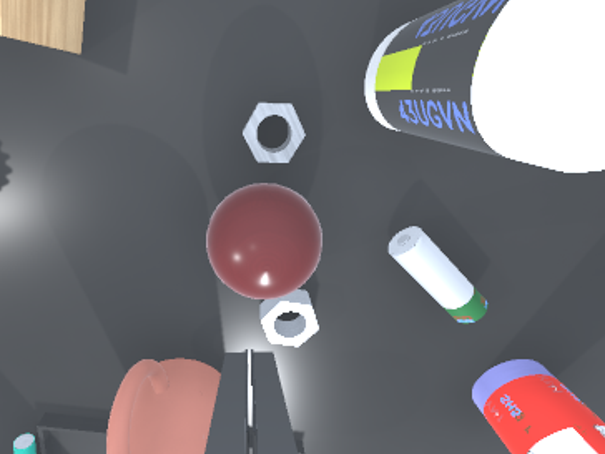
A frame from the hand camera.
[request] Which side of the fingers is the bottle at (547, 64) on, and how far over?
[reply] right 5.8 centimeters
[request] sideways offset the nut at (291, 143) vs gripper
[reply] right 2.2 centimeters
[request] distance from fingertips to the battery at (437, 275)?
[reply] approximately 12.4 centimeters
[request] how far do my fingers have to go to hit the ball at (265, 241), each way
[reply] right 0.7 centimeters, up 3.5 centimeters, forward 3.3 centimeters
